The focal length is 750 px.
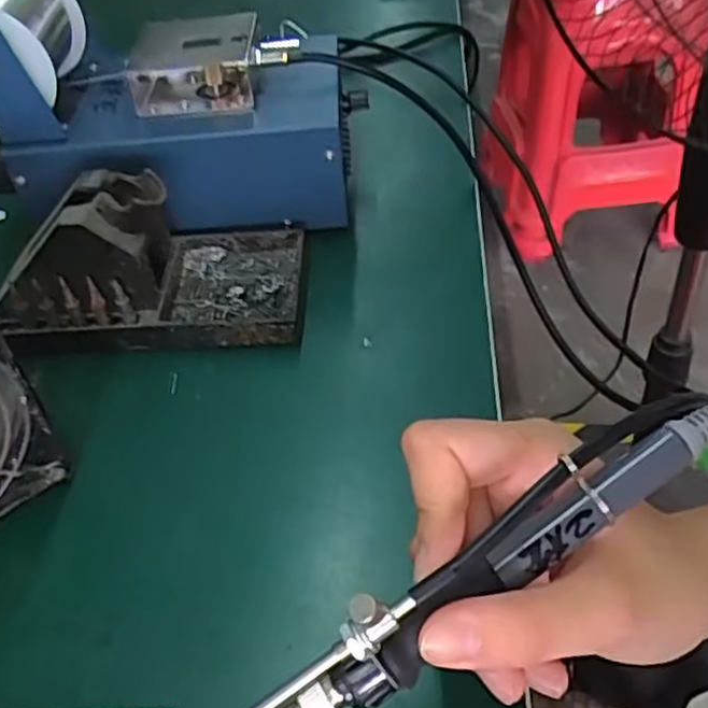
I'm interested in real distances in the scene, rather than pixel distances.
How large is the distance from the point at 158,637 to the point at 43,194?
0.25 meters

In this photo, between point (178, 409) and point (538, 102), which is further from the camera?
point (538, 102)

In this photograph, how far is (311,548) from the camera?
0.938 ft

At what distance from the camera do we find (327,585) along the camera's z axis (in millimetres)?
275

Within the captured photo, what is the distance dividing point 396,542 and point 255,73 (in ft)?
0.86

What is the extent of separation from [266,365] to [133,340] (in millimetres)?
67

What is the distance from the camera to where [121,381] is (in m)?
0.36

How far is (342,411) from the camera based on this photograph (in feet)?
1.11

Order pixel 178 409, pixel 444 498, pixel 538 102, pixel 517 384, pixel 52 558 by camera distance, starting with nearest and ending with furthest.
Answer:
pixel 444 498, pixel 52 558, pixel 178 409, pixel 517 384, pixel 538 102

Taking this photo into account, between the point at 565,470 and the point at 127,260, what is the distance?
9.03 inches

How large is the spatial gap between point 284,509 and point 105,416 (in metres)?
0.10

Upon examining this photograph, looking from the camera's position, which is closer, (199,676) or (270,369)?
(199,676)

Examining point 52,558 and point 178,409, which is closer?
point 52,558

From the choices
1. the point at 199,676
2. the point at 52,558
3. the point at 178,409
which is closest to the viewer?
the point at 199,676

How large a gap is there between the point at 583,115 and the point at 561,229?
33.8 centimetres

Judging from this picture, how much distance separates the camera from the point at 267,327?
0.36m

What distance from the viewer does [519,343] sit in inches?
54.28

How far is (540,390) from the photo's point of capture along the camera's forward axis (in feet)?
4.36

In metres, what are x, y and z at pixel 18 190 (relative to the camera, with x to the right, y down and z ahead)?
(-0.181, -0.088, 0.398)

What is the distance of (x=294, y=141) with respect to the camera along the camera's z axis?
38.2cm

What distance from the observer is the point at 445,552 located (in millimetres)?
210

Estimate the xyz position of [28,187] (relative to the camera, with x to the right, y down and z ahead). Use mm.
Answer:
(-176, -90, 397)

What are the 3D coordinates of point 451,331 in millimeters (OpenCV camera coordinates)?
(48, -11, 370)
